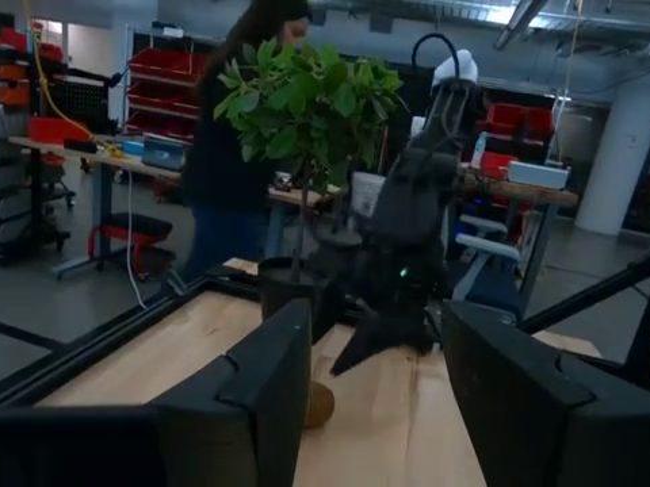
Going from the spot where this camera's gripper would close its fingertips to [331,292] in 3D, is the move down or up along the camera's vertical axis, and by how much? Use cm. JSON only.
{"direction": "down", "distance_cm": 3.9}

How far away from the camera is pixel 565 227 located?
201.30 inches

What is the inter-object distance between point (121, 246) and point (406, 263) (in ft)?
9.819

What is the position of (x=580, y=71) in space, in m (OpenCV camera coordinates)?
(2.790, -1.886, 4.690)

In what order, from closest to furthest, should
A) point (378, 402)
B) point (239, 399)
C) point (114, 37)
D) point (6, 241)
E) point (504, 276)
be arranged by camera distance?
1. point (239, 399)
2. point (378, 402)
3. point (504, 276)
4. point (6, 241)
5. point (114, 37)

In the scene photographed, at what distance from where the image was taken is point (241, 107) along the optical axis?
1.769 feet

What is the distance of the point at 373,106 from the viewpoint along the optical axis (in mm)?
545

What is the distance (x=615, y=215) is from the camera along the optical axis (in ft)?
16.006

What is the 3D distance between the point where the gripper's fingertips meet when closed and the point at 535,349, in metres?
0.041

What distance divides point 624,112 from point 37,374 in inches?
226.46

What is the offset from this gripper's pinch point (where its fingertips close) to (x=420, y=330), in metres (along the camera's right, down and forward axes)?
(0.083, 0.068, 0.330)

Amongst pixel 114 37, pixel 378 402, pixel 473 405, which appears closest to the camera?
pixel 473 405

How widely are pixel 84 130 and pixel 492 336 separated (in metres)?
2.863

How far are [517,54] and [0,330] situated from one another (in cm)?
514.4

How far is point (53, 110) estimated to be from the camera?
252.3 cm

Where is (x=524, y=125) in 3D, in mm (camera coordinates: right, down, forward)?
(1617, -958, 3497)

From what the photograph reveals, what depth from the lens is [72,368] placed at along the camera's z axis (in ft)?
1.662

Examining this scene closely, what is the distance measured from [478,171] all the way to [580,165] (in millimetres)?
3139

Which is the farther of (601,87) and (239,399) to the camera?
(601,87)

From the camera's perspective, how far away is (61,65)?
2.611m

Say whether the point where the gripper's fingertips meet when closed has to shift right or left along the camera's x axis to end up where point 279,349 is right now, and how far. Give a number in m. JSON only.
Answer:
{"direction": "left", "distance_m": 0.021}

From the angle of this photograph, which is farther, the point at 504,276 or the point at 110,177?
the point at 110,177

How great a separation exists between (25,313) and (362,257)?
243.2 centimetres

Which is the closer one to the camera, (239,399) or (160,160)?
(239,399)

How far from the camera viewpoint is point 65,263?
9.596ft

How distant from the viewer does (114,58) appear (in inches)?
175.45

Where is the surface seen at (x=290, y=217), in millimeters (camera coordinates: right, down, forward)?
(-200, -154, 2579)
